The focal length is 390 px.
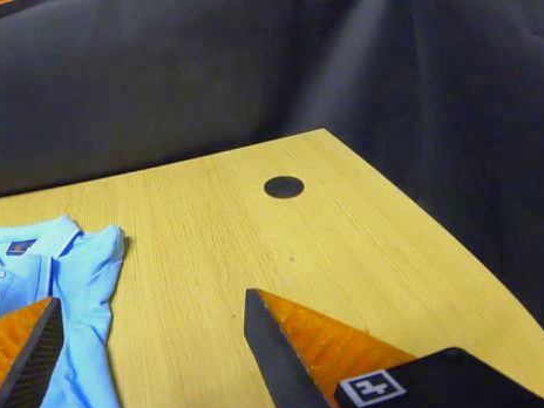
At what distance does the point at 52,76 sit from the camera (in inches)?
16.55

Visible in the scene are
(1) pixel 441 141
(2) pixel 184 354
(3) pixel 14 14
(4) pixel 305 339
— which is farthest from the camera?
(1) pixel 441 141

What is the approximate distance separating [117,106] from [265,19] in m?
0.279

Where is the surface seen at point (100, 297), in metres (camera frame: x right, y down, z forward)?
(-0.161, 0.112, 0.336)

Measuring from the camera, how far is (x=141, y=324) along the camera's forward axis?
32.3cm

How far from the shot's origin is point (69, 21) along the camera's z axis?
388 mm

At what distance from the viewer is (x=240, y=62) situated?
542 millimetres

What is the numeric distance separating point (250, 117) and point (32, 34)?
0.375 metres

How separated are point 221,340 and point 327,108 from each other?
0.518 metres

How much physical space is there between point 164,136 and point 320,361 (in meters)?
0.516

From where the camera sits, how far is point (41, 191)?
50.6 cm

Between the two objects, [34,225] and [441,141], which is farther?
[441,141]

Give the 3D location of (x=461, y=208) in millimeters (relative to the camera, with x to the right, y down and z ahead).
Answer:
(451, 32, 800)

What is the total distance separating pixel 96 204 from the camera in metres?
0.483

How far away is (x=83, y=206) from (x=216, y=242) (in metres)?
0.211

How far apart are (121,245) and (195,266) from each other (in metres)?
0.090

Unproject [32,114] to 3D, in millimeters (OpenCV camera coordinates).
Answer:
(-338, -140, 438)

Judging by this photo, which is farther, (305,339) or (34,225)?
(34,225)

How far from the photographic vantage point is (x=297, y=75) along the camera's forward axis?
615 mm

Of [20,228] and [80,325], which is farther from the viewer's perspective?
[20,228]

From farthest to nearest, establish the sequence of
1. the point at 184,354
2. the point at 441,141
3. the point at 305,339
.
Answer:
1. the point at 441,141
2. the point at 184,354
3. the point at 305,339

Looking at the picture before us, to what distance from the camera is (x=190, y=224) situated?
44.6 cm

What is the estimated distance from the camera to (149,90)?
0.500 metres
